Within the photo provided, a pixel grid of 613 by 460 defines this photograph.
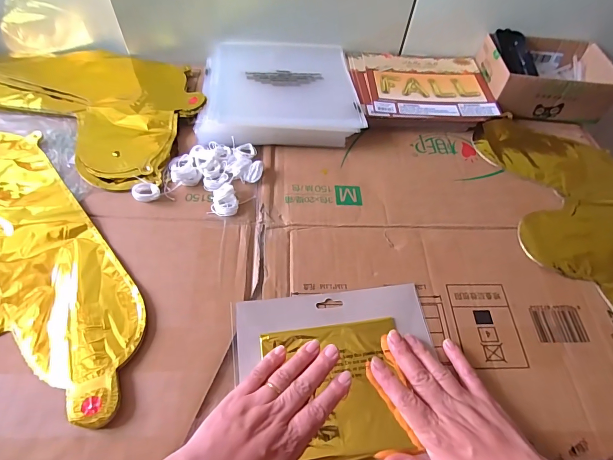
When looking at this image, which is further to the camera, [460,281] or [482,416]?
[460,281]

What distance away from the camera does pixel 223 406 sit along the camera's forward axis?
31.4 cm

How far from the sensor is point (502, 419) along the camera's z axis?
0.31 metres

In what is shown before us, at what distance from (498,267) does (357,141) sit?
9.96 inches

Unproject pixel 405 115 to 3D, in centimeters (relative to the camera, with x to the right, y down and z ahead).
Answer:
(14.6, -17.0, 54.2)

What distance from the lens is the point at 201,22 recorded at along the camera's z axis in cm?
62.9

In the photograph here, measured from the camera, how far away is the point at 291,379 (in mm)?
331

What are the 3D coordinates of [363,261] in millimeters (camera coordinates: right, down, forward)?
(66, 36, 419)

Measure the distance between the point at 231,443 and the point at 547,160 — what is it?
0.55 metres

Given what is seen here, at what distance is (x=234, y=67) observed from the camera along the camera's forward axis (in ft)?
1.90

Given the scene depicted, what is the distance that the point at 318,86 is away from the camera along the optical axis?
562 millimetres

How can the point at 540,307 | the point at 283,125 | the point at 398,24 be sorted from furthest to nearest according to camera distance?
the point at 398,24, the point at 283,125, the point at 540,307

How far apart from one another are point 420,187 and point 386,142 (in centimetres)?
9.4

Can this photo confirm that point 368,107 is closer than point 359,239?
No

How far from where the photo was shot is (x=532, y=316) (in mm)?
400

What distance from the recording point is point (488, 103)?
567 millimetres

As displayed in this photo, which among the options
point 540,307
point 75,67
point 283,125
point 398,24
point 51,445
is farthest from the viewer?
point 398,24

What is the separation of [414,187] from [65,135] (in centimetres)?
48.1

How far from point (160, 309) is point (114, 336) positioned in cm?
4.6

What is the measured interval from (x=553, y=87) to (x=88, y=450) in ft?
2.35

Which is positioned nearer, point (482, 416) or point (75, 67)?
point (482, 416)

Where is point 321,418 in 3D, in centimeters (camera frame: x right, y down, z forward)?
(1.3, 16.1, 31.3)

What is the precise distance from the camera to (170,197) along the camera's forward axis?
0.45 metres
